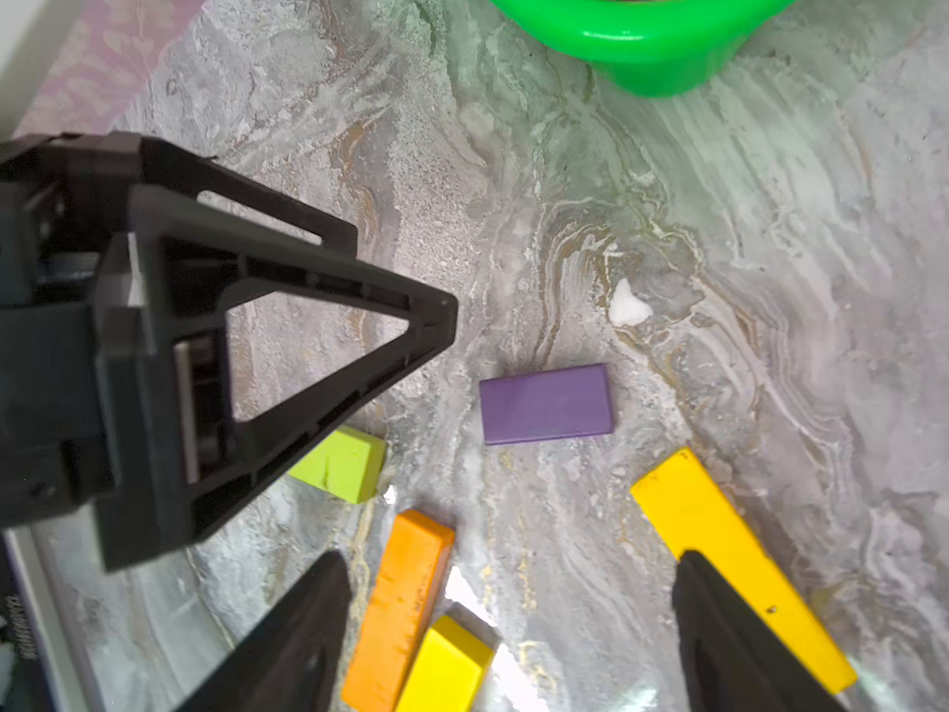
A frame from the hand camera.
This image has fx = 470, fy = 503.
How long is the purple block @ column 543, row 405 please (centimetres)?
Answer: 6.0 cm
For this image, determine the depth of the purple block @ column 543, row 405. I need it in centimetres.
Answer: 21.6 cm
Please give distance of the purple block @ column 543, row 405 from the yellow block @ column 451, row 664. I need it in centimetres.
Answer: 11.7 cm
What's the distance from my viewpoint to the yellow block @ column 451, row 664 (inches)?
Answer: 8.4 in
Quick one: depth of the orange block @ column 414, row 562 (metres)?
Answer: 0.226 m
